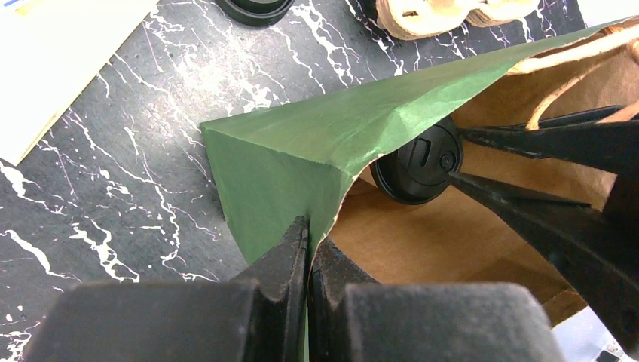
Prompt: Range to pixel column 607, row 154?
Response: The depth is 11.8 cm.

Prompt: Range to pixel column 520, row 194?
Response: The depth is 17.0 cm.

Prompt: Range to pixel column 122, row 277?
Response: The depth is 32.4 cm.

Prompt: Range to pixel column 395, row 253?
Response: The depth is 24.9 cm.

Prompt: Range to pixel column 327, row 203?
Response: The depth is 11.4 cm.

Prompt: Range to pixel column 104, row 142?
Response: The depth is 30.2 cm.

